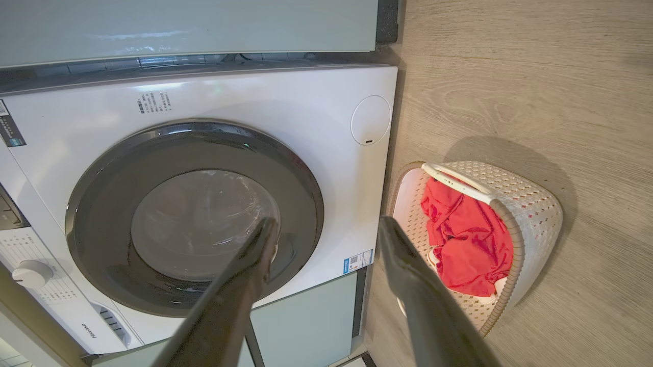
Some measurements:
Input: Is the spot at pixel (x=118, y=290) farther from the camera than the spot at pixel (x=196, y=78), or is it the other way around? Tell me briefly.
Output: The spot at pixel (x=118, y=290) is farther.
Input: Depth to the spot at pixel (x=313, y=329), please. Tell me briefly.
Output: Maybe 34.4in.
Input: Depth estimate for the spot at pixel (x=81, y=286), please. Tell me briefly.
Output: Maybe 19.3in.
